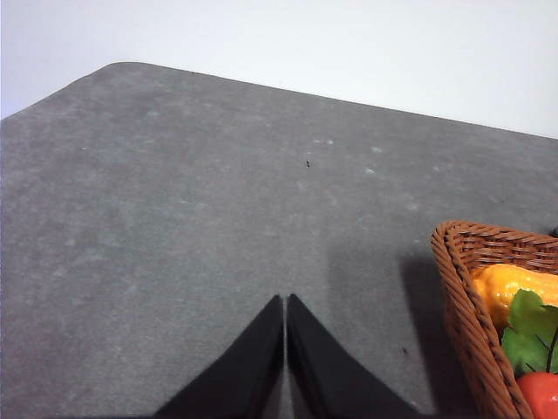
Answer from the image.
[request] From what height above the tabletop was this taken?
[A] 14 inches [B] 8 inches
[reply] B
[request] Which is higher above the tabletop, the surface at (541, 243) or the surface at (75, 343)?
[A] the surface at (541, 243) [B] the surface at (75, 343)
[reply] A
